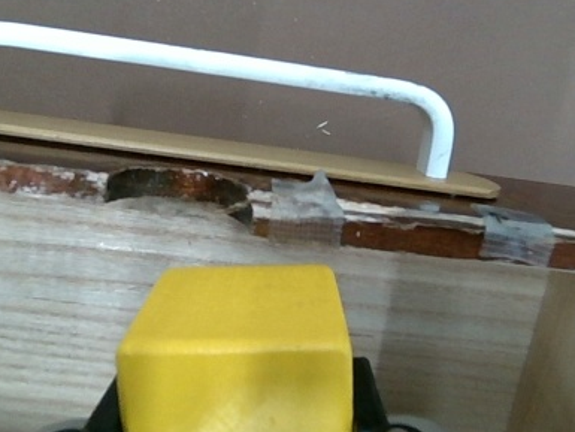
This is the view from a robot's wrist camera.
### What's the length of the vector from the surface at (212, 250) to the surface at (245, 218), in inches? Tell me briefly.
Between the surface at (212, 250) and the surface at (245, 218), the distance is 2.7 inches.

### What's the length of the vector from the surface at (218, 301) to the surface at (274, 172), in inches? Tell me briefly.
Between the surface at (218, 301) and the surface at (274, 172), the distance is 2.1 inches.

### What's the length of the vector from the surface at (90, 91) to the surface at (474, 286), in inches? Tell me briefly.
Between the surface at (90, 91) and the surface at (474, 286), the distance is 9.1 inches.

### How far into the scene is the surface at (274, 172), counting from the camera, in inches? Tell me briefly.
The distance from the camera to the surface at (274, 172) is 7.1 inches.

